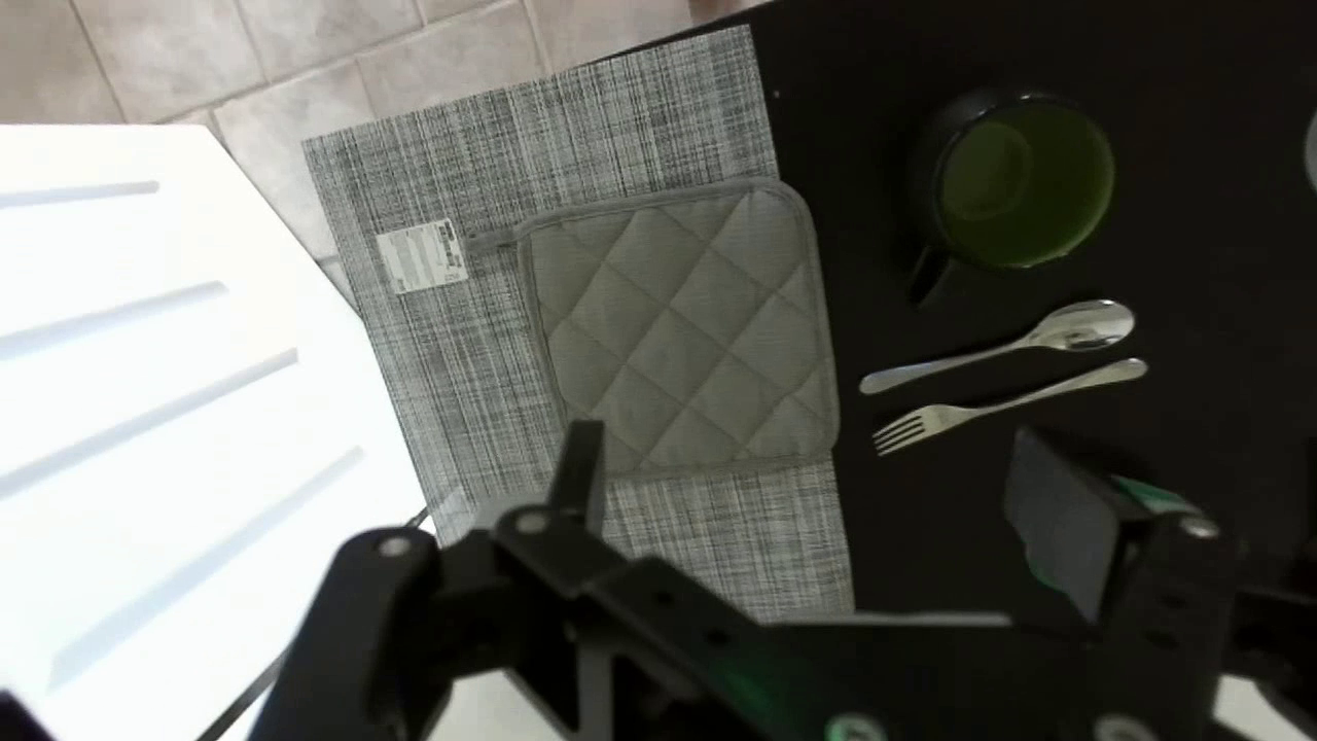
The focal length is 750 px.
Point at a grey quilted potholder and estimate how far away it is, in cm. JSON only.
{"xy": [670, 276], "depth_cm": 52.5}
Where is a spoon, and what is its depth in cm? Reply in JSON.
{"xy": [1086, 325], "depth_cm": 48.3}
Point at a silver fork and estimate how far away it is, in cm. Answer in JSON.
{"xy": [934, 418], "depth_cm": 52.9}
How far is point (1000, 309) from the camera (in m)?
0.497
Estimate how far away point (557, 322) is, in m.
0.543
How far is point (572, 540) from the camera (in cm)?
11.1
